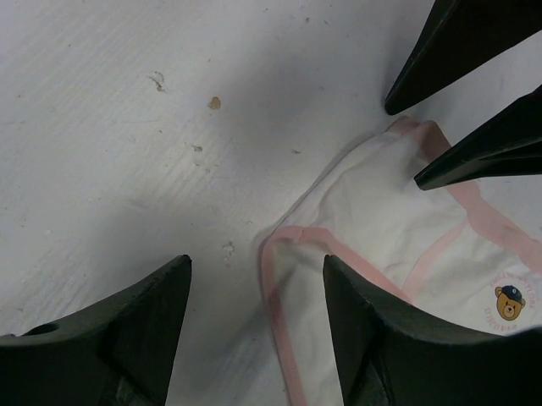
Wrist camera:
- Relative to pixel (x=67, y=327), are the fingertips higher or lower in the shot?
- The fingertips are higher in the shot.
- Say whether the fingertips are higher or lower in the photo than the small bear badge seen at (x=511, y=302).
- The fingertips are higher in the photo.
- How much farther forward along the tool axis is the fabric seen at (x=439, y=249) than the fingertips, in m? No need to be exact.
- Looks like 0.03m.
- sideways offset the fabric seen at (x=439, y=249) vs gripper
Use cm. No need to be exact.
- I'd say 11cm to the right.
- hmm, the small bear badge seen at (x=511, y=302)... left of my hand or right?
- The answer is right.
